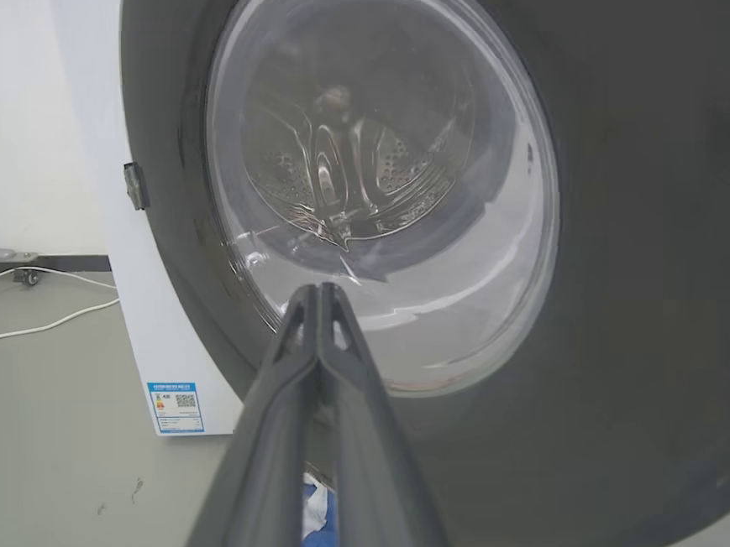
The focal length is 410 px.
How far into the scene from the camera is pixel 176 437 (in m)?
0.665

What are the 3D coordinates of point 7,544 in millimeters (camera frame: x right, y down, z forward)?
(-476, 364, 496)

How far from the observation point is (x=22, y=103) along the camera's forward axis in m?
0.853

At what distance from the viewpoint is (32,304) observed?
0.951m

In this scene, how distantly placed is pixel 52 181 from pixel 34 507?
0.766 meters

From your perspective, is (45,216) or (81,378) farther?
(45,216)

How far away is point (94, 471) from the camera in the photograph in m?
0.600

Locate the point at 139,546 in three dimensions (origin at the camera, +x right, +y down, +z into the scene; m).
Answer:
(-0.298, 0.362, 0.515)

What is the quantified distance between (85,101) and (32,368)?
0.667 metres

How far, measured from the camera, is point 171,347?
54.2cm

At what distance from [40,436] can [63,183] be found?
630 millimetres

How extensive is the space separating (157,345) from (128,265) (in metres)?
0.125

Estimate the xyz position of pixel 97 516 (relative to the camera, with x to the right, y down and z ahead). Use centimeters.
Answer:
(-37.4, 34.2, 54.4)

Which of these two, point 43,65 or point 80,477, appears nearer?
point 80,477

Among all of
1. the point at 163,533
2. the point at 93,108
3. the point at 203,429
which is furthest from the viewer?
the point at 203,429

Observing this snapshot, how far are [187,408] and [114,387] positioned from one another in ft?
0.843

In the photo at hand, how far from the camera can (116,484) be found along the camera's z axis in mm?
585

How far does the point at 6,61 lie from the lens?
0.804m

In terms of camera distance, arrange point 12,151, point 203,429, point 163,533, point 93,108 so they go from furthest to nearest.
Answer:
point 12,151
point 203,429
point 163,533
point 93,108

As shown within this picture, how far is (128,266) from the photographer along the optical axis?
0.475 metres

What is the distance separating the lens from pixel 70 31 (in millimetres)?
349

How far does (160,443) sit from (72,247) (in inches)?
27.66

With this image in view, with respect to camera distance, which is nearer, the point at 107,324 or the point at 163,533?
the point at 163,533
